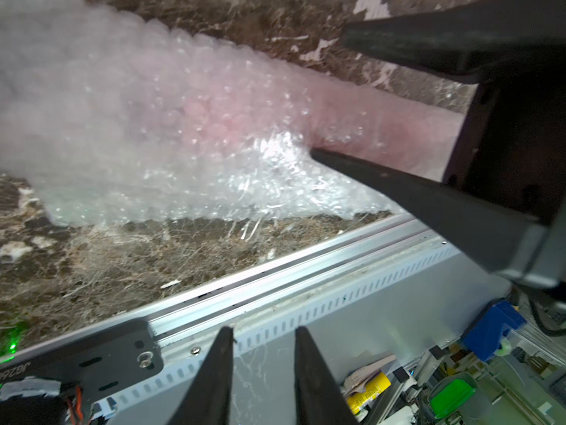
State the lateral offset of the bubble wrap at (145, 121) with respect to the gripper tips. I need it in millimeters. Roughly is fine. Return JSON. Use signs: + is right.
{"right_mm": -43}

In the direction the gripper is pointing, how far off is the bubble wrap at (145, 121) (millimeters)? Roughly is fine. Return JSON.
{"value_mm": 33}

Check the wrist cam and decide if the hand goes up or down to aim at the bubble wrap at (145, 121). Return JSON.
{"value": "up"}

